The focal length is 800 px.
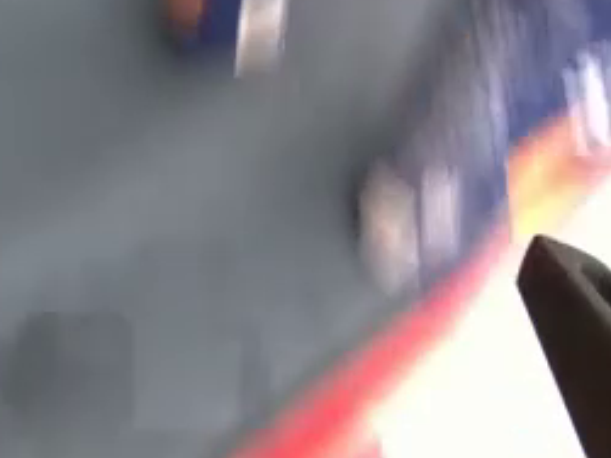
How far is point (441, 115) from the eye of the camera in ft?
0.967

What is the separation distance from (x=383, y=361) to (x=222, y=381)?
2.70 inches

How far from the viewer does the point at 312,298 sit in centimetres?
35.6

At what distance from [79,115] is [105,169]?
0.036m

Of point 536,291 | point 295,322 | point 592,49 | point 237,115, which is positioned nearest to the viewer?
point 536,291

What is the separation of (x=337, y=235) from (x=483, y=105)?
119 millimetres

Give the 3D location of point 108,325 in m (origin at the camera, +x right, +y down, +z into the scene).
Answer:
(-0.084, 0.041, 0.332)

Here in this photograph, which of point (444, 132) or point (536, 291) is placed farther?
point (444, 132)

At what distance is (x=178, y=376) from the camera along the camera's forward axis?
1.065ft

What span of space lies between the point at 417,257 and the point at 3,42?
0.237 metres

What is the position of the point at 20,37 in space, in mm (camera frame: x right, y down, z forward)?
(-149, -100, 411)

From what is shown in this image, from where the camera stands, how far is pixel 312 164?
398mm

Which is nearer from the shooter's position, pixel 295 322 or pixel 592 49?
pixel 592 49

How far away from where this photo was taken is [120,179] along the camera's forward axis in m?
0.374

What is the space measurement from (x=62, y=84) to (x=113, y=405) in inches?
6.89

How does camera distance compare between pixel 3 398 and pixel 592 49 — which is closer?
pixel 592 49

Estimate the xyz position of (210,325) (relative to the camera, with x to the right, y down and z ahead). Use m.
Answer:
(-0.041, 0.041, 0.340)

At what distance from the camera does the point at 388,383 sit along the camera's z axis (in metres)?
0.342

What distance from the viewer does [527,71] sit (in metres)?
0.256

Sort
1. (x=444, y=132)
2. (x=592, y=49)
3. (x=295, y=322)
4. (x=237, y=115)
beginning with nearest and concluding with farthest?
(x=592, y=49)
(x=444, y=132)
(x=295, y=322)
(x=237, y=115)

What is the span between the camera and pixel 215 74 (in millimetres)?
418

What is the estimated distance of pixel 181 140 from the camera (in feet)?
1.288

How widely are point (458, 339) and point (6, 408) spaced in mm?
199
